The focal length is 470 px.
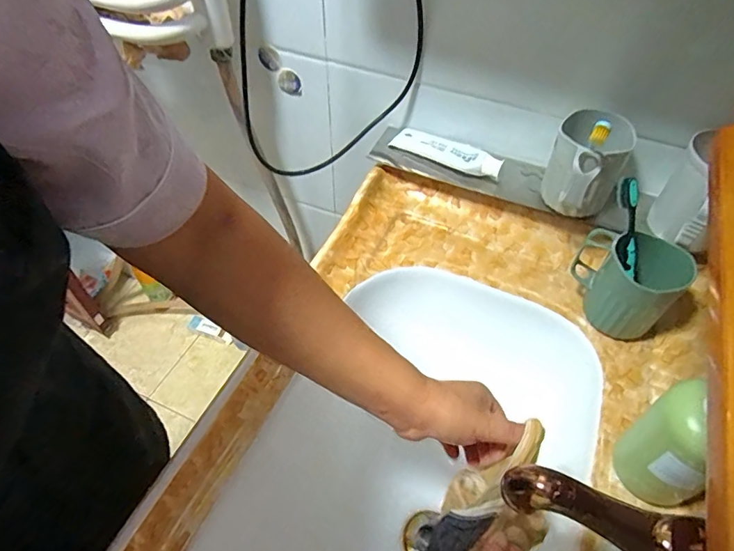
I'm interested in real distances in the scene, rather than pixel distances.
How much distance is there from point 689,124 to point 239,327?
1.777 feet

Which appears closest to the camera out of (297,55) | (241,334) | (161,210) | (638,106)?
(161,210)

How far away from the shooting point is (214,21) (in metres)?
0.64

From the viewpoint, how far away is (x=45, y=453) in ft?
1.26

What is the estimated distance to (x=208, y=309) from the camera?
1.238 feet

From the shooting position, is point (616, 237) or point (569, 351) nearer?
point (616, 237)

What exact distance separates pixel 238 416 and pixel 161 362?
110.8 centimetres

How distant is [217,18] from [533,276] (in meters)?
0.56

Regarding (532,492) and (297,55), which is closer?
(532,492)

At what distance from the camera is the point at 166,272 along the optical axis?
357mm

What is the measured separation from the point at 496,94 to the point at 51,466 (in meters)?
0.64

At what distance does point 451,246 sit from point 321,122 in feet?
1.07

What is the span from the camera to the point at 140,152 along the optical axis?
0.27m

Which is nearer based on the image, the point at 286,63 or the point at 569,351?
the point at 569,351

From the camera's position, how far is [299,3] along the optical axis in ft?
2.17

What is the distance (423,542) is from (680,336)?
0.39 meters

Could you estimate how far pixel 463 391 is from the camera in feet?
1.34

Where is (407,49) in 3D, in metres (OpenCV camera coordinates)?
(0.054, -0.299, 0.622)

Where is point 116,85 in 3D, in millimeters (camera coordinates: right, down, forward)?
(-129, -98, 245)

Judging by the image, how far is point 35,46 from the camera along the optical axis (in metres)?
0.21

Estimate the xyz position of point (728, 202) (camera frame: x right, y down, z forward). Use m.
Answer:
(0.239, -0.048, 0.308)

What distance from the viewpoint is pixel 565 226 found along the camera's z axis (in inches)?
25.62

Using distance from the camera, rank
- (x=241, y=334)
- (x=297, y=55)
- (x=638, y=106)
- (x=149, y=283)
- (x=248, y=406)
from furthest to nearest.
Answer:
(x=149, y=283), (x=297, y=55), (x=638, y=106), (x=248, y=406), (x=241, y=334)
